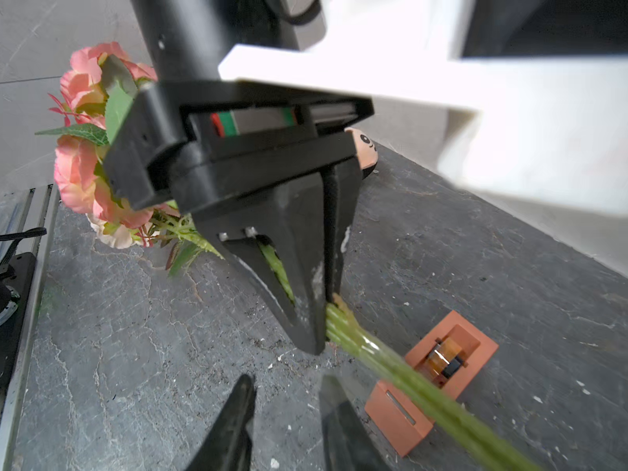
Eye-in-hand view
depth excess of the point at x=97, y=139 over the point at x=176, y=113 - 4 inches
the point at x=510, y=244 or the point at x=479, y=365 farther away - the point at x=510, y=244
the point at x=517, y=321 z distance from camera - 13 inches
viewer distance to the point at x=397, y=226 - 18 inches
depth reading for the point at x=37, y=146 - 18 inches
